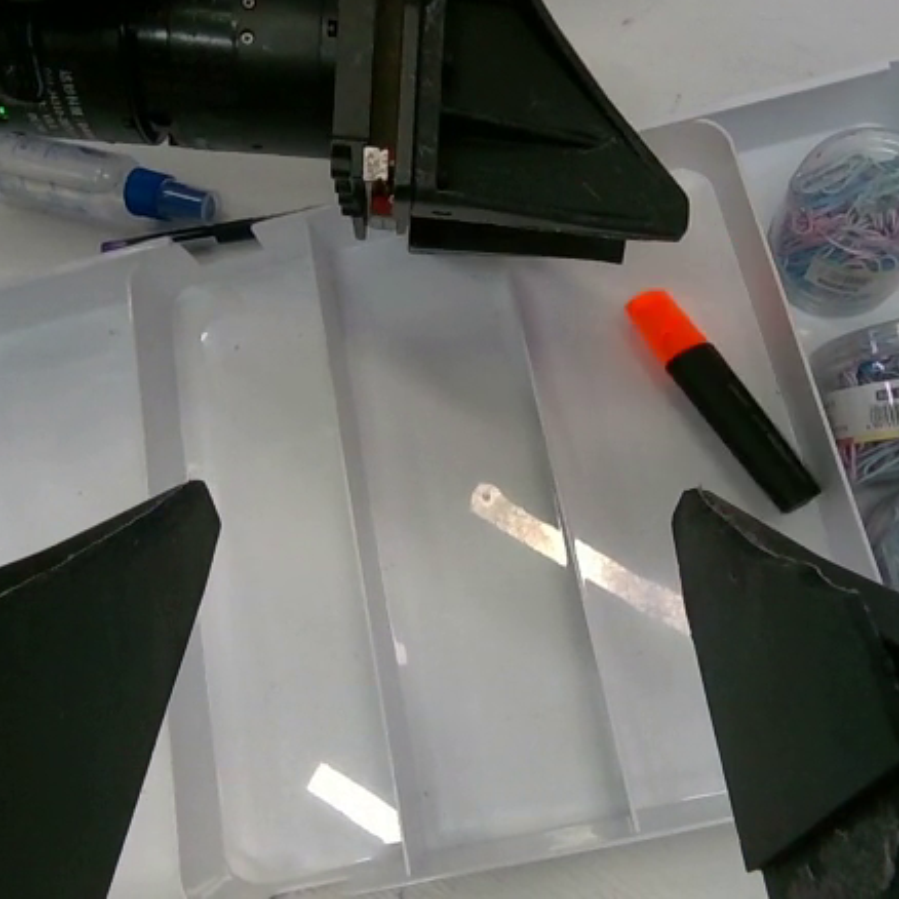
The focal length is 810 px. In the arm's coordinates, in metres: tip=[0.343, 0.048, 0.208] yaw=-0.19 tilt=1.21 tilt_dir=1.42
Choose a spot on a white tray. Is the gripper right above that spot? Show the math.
White tray: at (442, 678)
Going straight down, the gripper lands at: (508, 602)
Gap right in the image ≈ -0.026 m
Gap up in the image ≈ -0.029 m
Image right, in the arm's axes = (cos(yaw), sin(yaw)) = (cos(-0.19), sin(-0.19)) = (0.982, -0.189)
Image up, in the arm's axes = (-sin(yaw), cos(yaw)) = (0.189, 0.982)
Move = gap right × image right + gap up × image up = -0.026 × (0.982, -0.189) + (-0.029) × (0.189, 0.982) = (-0.031, -0.024) m
New position = tip + move = (0.343, 0.048) + (-0.031, -0.024) = (0.312, 0.024) m
Length of the move = √((-0.031)² + (-0.024)²) = 0.039 m
Lined up (within 0.02 m)? 0.039 ≥ 0.02, so no
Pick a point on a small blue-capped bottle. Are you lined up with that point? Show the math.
Small blue-capped bottle: at (50, 175)
Going straight down, the gripper lands at: (508, 602)
Gap right in the image ≈ -0.218 m
Gap up in the image ≈ 0.198 m
Image right, in the arm's axes = (cos(yaw), sin(yaw)) = (cos(-0.19), sin(-0.19)) = (0.982, -0.189)
Image up, in the arm's axes = (-sin(yaw), cos(yaw)) = (0.189, 0.982)
Move = gap right × image right + gap up × image up = -0.218 × (0.982, -0.189) + 0.198 × (0.189, 0.982) = (-0.177, 0.236) m
New position = tip + move = (0.343, 0.048) + (-0.177, 0.236) = (0.166, 0.284) m
Length of the move = √((-0.177)² + 0.236²) = 0.295 m
Lined up (within 0.02 m)? 0.295 ≥ 0.02, so no
